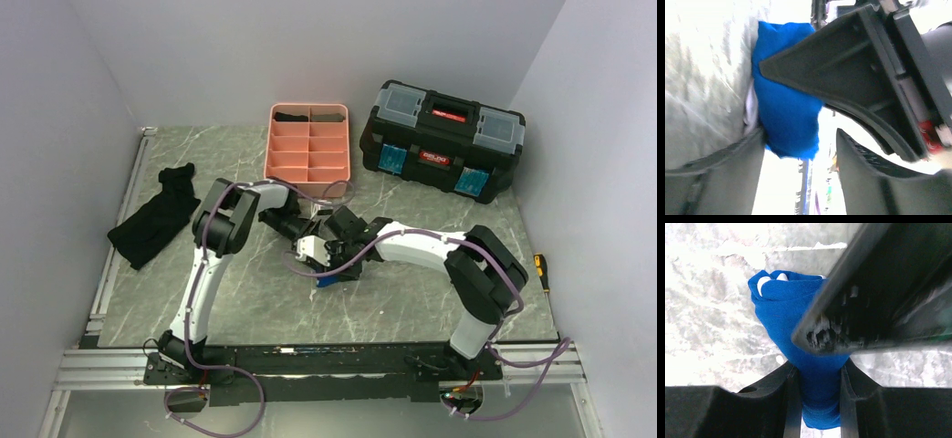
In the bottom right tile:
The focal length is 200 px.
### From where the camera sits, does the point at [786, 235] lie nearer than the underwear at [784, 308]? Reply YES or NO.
NO

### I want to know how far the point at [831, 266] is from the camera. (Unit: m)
~0.128 meters

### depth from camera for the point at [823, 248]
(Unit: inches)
~4.9 inches

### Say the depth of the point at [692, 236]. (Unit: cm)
~12.7 centimeters

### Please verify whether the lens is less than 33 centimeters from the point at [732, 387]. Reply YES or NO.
YES

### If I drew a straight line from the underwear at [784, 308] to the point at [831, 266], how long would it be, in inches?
~2.2 inches

